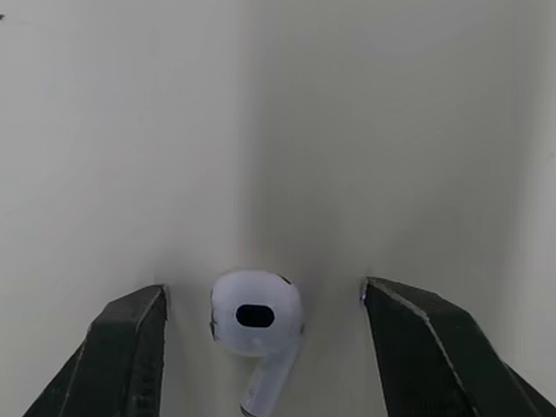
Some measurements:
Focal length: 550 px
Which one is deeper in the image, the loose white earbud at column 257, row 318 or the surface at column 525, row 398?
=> the loose white earbud at column 257, row 318
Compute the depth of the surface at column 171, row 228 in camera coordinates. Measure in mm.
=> 102 mm
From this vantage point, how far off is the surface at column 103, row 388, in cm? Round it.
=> 7 cm
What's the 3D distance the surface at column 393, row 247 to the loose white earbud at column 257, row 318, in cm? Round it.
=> 3 cm
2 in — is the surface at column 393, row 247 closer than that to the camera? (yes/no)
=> no
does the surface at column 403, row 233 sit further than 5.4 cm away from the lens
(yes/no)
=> yes
